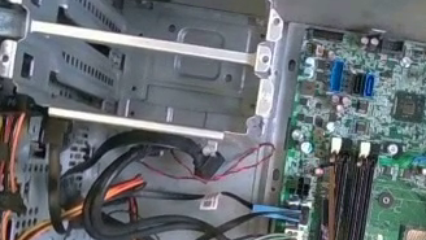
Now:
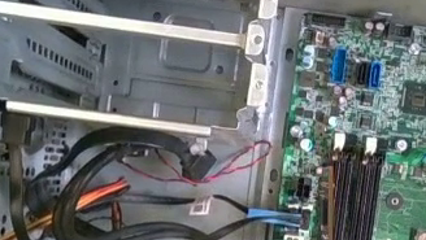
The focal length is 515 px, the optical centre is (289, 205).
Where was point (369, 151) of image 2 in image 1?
[363, 154]
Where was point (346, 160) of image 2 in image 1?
[342, 162]
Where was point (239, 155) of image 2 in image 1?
[245, 155]
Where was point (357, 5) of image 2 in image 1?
[354, 22]
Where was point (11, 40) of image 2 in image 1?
[50, 54]
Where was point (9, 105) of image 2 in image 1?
[51, 111]
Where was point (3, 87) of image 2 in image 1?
[42, 95]
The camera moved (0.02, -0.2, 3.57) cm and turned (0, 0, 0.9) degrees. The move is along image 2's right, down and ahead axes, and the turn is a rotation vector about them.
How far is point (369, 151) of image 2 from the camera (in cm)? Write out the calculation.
Same point in image 1: (363, 154)
Lens distortion: small
Without the rotation = (363, 154) rotated by (0, 0, -0.9) degrees = (362, 153)
Disparity in x = 362 - 369 = -7 px, too small to triangulate
Estimated depth ~ 33.4 cm
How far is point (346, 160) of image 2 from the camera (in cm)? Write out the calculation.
Same point in image 1: (342, 162)
Lens distortion: small
Without the rotation = (342, 162) rotated by (0, 0, -0.9) degrees = (341, 161)
Disparity in x = 341 - 346 = -5 px, too small to triangulate
Estimated depth ~ 34.4 cm
